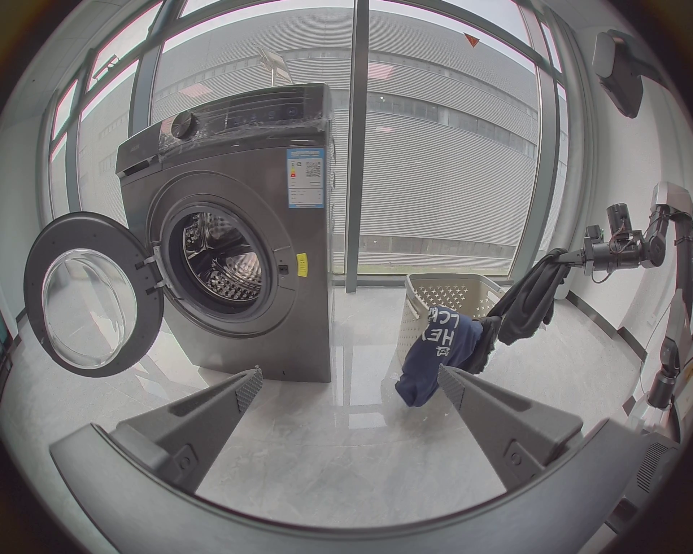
What is the depth value of point <383, 133>?
The camera is separated from point <383, 133> by 0.888m.
What is the depth value of point <429, 428>?
The camera is separated from point <429, 428> by 0.470m.
What is the depth value of point <396, 185>?
The camera is separated from point <396, 185> by 1.043m.
What is the depth value of point <375, 350>?
The camera is separated from point <375, 350> by 0.782m.
What is the depth value of point <206, 285>?
The camera is separated from point <206, 285> by 0.517m.
What is the depth value of point <404, 219>?
The camera is separated from point <404, 219> by 1.153m.
At what distance from the camera does point <488, 250> appear?
From the viewpoint of this photo, point <488, 250> is 1.284m away.
what's the real distance point <383, 133> to point <488, 250>
Between point <383, 133> and point <488, 250>, the distance is 1.186m.
